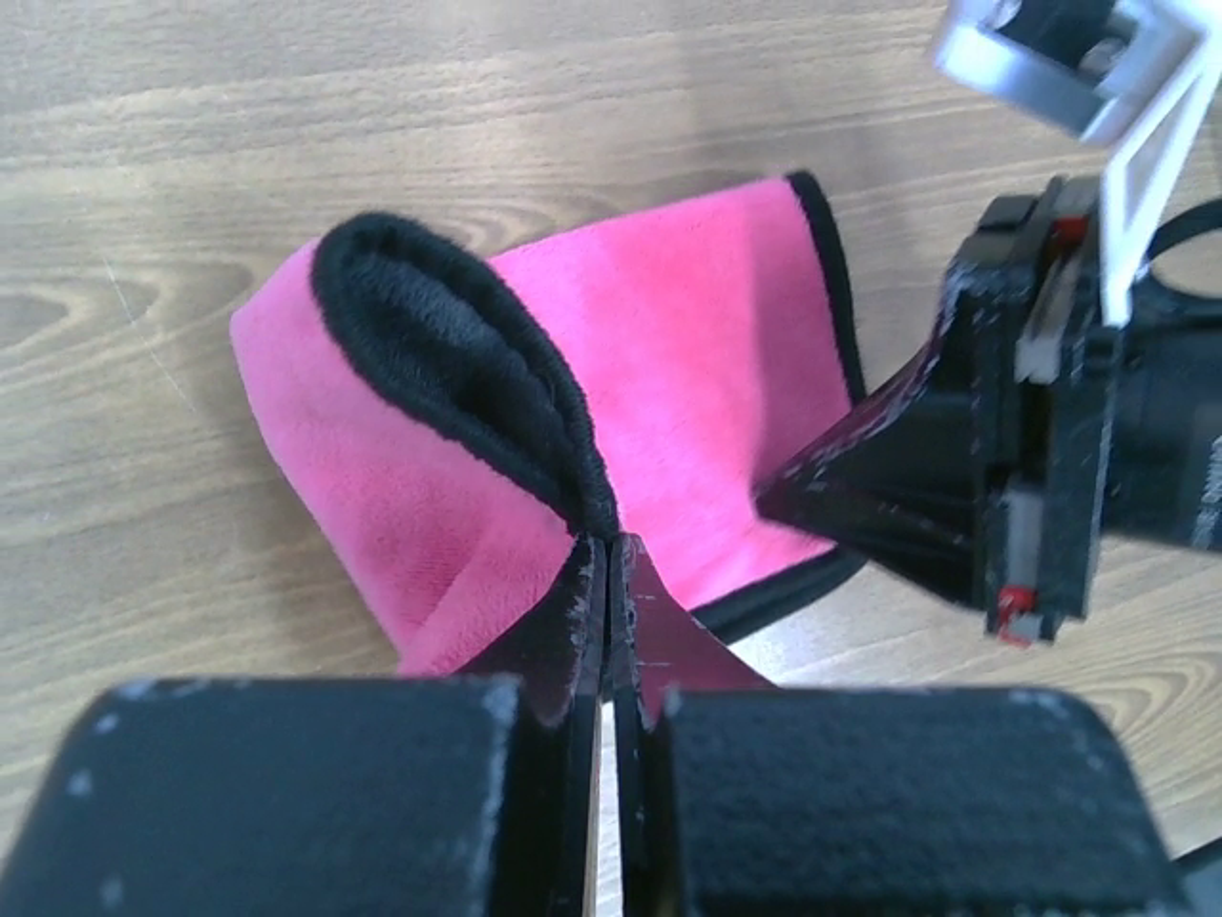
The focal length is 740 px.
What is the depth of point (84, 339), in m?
0.210
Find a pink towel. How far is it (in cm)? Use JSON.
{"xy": [680, 316], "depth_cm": 25.0}
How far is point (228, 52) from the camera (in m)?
0.222
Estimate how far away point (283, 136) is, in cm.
22.6
